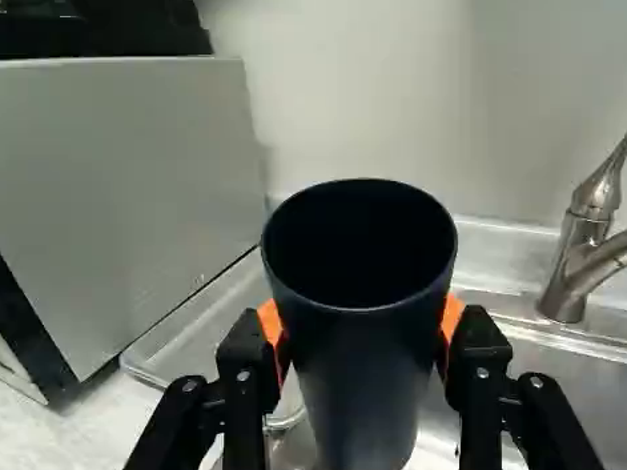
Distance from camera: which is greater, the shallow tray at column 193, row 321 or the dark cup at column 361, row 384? the shallow tray
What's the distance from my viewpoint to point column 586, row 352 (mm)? around 344 mm
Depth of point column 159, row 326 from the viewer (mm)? around 428 mm
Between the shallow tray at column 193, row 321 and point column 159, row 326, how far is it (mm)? around 46 mm
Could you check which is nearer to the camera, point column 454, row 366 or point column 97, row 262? point column 454, row 366
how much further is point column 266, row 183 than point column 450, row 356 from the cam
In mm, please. around 525 mm
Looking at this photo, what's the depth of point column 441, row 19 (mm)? around 398 mm
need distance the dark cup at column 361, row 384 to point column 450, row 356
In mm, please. around 40 mm
